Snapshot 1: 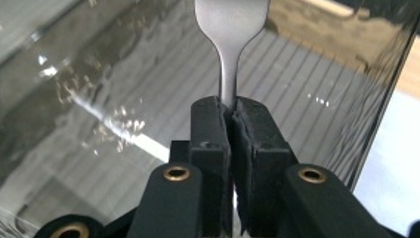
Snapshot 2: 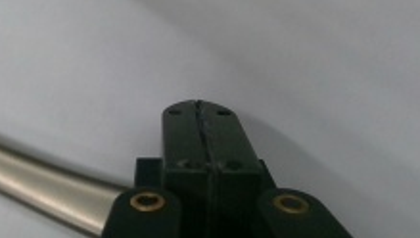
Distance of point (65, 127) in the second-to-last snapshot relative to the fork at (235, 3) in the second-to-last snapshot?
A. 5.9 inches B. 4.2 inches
A. 5.9 inches
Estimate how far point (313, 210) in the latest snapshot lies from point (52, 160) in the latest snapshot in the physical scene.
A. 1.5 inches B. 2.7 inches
B. 2.7 inches
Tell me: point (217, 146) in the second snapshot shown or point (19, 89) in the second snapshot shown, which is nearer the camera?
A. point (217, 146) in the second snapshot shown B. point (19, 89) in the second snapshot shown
A. point (217, 146) in the second snapshot shown
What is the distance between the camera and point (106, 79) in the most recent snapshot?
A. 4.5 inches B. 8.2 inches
A. 4.5 inches
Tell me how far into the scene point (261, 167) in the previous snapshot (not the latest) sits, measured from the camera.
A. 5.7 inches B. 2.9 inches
B. 2.9 inches
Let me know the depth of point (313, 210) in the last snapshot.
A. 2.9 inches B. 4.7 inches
A. 2.9 inches
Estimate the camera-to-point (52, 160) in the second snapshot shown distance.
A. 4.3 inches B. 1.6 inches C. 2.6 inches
A. 4.3 inches
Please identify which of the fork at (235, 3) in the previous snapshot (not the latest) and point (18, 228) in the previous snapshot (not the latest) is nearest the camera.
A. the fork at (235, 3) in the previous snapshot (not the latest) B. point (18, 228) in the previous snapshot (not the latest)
A. the fork at (235, 3) in the previous snapshot (not the latest)
